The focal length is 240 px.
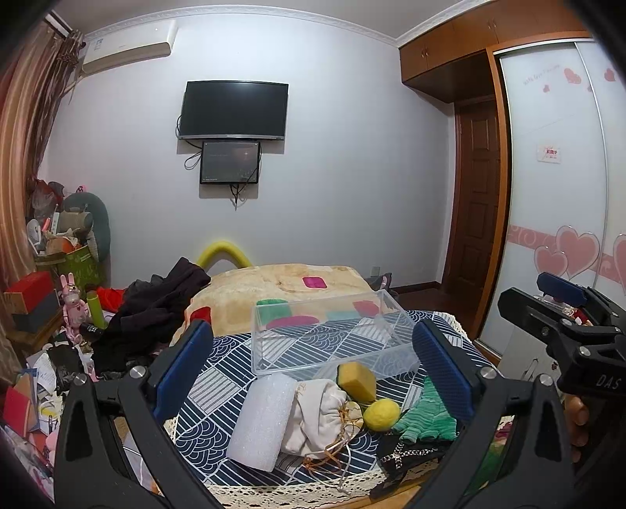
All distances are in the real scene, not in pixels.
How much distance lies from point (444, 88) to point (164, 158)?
7.932 feet

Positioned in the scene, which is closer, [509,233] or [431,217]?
[509,233]

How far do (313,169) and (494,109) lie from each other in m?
1.792

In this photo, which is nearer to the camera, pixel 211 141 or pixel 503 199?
pixel 503 199

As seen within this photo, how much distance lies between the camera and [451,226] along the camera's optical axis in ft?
7.122

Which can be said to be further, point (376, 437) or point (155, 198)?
point (155, 198)

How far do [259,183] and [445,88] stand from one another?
1913 millimetres

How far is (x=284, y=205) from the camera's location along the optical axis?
1.694 metres

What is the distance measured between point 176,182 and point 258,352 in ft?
4.922

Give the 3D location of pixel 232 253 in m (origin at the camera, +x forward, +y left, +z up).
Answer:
(1.635, 0.568, -0.009)

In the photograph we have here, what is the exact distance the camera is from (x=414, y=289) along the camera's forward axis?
2326 millimetres

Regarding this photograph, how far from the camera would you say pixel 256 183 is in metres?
1.593

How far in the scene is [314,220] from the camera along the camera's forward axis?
1798mm

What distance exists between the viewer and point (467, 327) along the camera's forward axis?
1654 millimetres

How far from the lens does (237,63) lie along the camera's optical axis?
1290 millimetres

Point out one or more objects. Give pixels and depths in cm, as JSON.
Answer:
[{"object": "cream drawstring cloth pouch", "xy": [315, 415], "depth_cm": 21.8}, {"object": "yellow-green sponge", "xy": [357, 382], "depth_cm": 26.1}, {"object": "yellow felt ball", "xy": [382, 414], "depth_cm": 23.6}, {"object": "white foam block", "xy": [263, 422], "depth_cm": 19.6}]

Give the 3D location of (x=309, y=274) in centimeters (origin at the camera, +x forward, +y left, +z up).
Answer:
(103.8, 1.7, -9.3)

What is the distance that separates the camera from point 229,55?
1.247 metres
